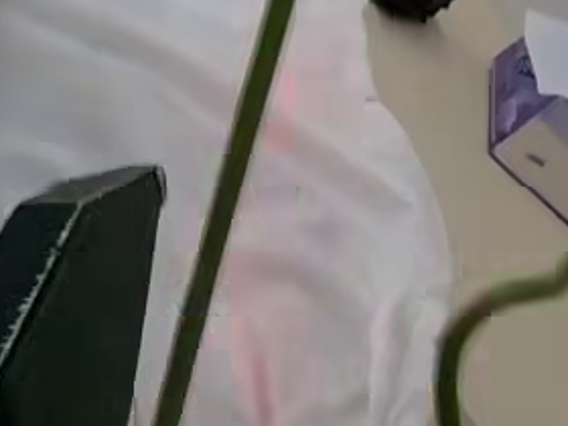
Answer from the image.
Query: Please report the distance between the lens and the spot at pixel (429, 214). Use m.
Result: 0.371 m
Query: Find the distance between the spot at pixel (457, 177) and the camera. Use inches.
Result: 18.3 in
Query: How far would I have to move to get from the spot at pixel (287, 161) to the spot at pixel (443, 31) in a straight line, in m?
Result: 0.285 m
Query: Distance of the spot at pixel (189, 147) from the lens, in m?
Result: 0.305 m
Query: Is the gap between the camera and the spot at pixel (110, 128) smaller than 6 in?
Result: no
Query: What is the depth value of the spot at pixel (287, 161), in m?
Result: 0.343 m
